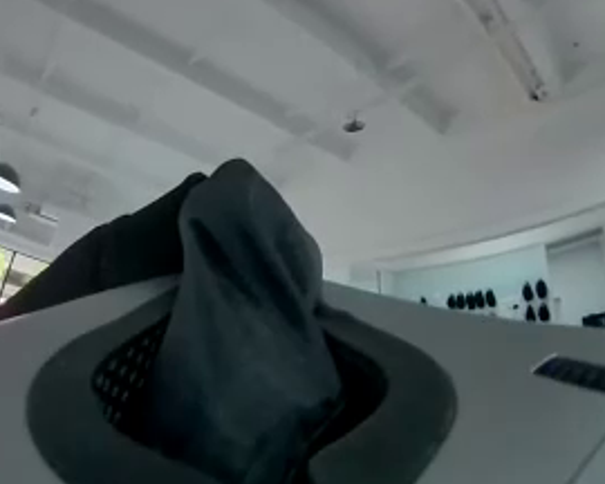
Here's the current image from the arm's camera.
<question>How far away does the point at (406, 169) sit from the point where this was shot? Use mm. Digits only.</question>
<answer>4649</answer>
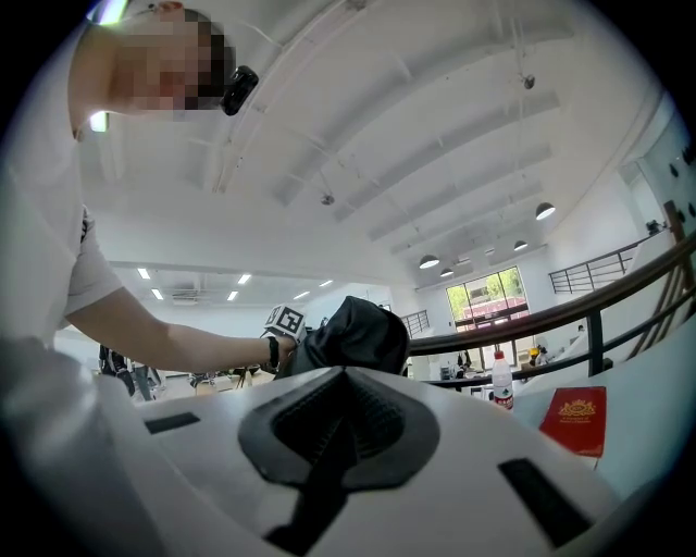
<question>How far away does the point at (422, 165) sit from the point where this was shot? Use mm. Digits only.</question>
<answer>2527</answer>
